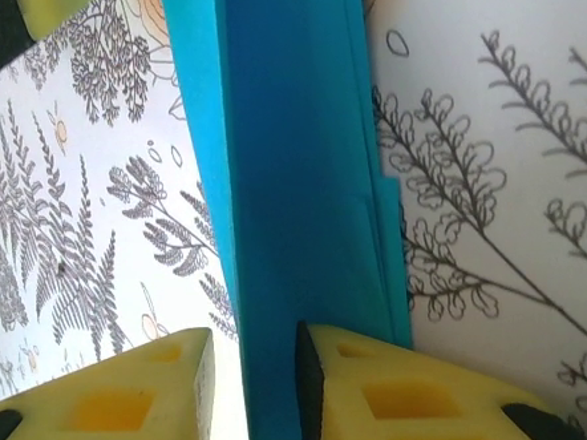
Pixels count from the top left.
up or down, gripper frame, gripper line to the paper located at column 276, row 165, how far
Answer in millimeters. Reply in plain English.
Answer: Target offset 32mm up.
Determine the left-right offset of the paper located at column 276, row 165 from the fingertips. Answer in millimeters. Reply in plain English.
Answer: 3mm to the right, roughly.
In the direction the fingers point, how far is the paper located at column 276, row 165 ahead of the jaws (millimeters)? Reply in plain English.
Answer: That'd be 10mm.
